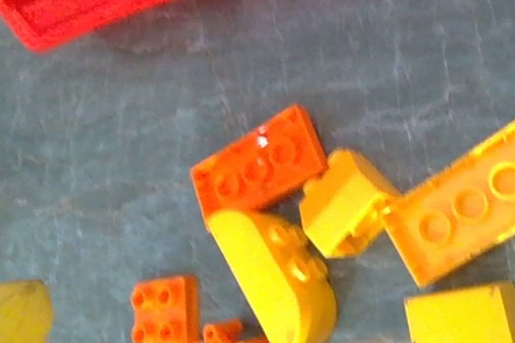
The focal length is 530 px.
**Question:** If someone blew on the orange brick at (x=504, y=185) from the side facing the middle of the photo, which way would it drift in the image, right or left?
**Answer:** right

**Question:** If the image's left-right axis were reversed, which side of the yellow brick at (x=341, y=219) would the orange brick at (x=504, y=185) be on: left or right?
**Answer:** left

